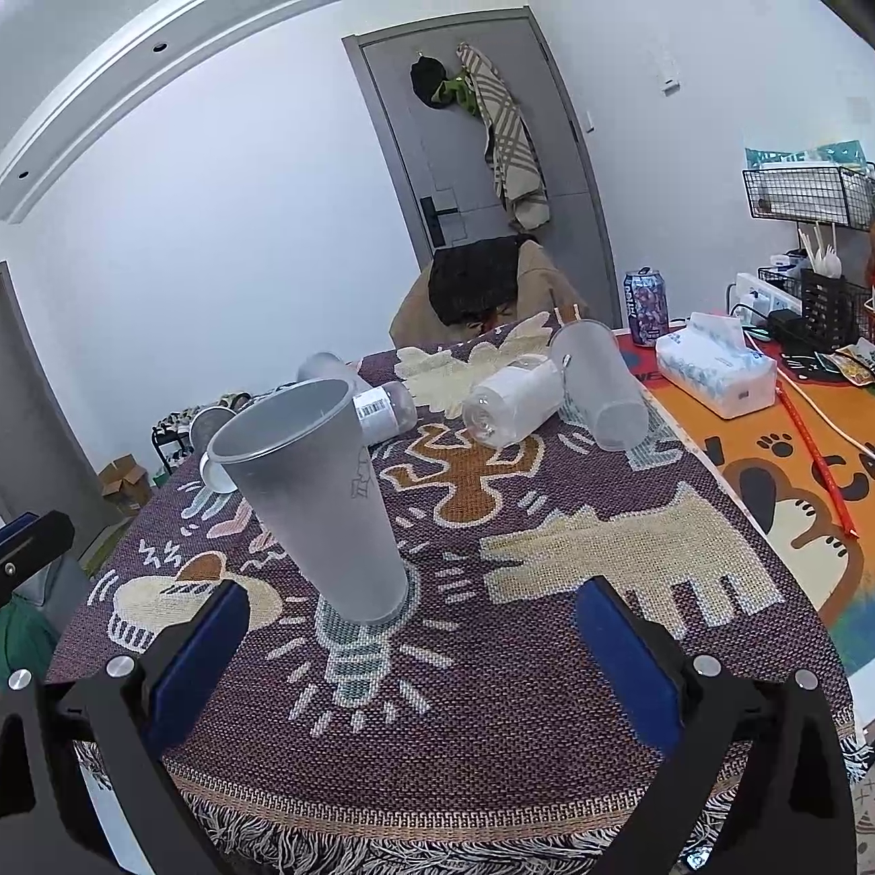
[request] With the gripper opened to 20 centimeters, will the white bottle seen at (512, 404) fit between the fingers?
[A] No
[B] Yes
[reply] B
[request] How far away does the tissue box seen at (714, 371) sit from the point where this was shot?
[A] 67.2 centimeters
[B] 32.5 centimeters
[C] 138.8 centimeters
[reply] B
